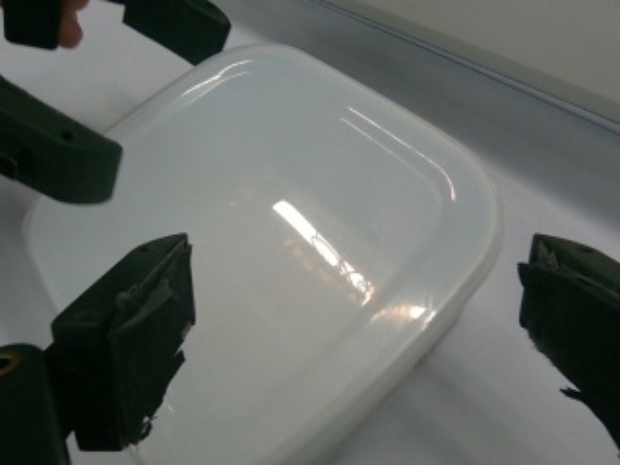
distance from camera to the container near (299, 223)? Answer: roughly 192 millimeters
Length of the straight line joining the spot at pixel (526, 113) and the spot at pixel (154, 338)? Answer: roughly 195 millimeters
